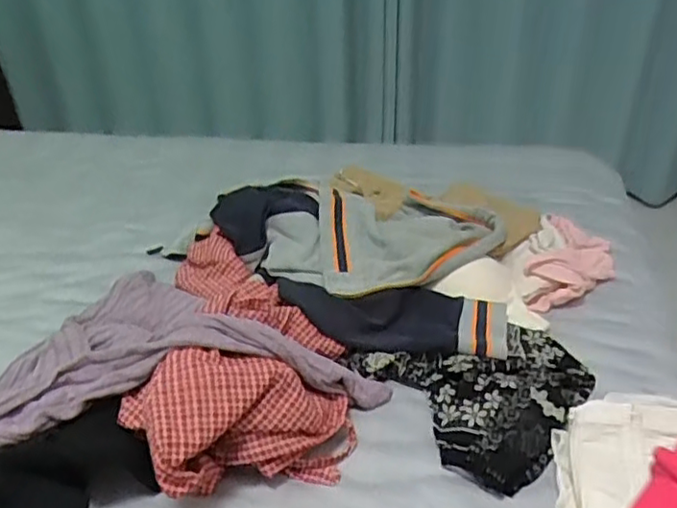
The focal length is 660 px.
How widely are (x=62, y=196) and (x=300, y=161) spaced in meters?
0.45

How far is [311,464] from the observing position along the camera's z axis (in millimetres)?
705

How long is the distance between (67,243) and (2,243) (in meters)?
0.12

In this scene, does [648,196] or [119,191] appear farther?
[648,196]

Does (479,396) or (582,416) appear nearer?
(582,416)

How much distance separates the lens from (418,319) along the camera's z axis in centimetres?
81.4

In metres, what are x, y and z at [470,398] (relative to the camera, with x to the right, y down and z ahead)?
(0.150, 0.165, 0.755)

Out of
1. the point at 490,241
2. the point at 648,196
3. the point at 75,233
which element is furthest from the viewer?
the point at 648,196

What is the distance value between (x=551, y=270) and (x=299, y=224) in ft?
1.19

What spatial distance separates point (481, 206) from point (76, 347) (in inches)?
23.60

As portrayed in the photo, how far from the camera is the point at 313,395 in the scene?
0.73 m

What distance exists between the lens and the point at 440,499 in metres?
0.67

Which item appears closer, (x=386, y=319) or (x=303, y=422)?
(x=303, y=422)

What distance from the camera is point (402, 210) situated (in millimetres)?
1046

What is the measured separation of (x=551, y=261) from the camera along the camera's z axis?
936 mm

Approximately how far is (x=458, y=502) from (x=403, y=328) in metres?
0.22

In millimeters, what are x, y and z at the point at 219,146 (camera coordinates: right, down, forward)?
(-246, -222, 1366)

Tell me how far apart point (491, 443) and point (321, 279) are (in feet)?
1.04

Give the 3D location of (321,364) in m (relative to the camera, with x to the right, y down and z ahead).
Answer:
(-0.019, 0.122, 0.731)

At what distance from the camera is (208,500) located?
678 millimetres

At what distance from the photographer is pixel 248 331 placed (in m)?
0.71

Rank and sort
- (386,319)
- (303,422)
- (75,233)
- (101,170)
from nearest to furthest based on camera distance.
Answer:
(303,422) < (386,319) < (75,233) < (101,170)

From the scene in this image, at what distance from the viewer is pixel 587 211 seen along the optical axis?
123.5cm
